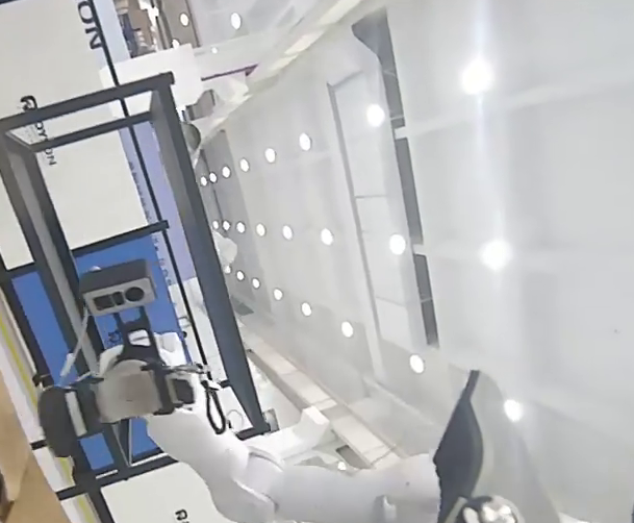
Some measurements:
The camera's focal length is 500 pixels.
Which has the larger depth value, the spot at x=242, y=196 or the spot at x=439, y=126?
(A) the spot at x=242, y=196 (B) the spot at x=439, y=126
A
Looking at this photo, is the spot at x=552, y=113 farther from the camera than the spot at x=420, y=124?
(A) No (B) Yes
A
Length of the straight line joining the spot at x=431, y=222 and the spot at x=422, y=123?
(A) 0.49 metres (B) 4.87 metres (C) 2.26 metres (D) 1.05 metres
D
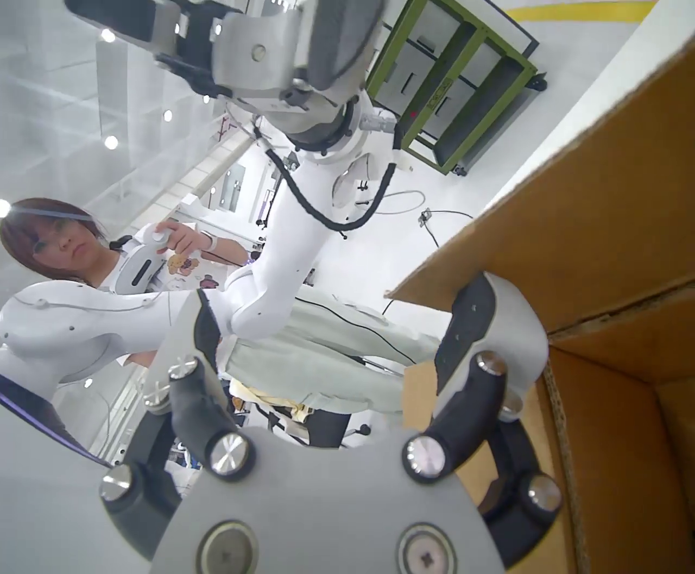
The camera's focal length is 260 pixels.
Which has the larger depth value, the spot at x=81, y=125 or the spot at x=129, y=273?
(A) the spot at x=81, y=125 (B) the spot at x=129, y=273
A
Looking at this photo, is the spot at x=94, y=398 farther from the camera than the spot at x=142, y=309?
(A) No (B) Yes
B
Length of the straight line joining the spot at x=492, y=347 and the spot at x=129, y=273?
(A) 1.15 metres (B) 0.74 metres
B
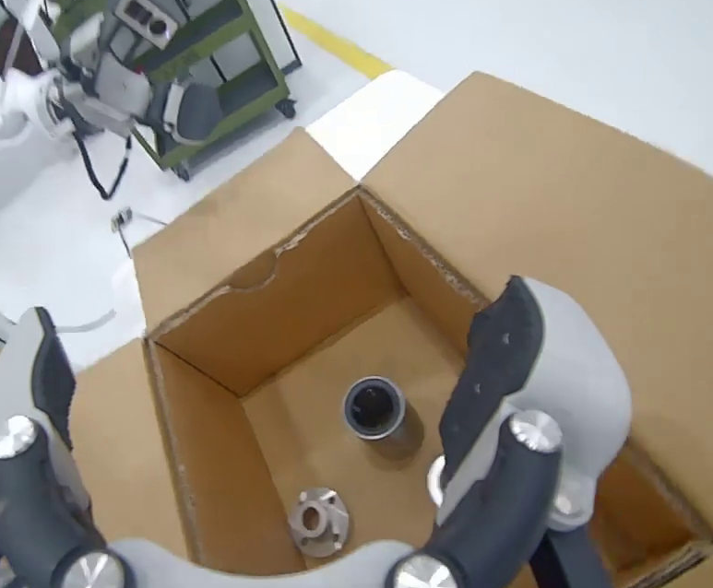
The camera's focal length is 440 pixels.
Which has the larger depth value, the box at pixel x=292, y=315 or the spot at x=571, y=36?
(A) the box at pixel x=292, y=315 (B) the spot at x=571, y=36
B
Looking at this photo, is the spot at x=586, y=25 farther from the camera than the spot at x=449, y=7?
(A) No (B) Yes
A
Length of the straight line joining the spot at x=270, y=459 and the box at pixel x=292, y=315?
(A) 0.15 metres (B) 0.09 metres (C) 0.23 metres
A
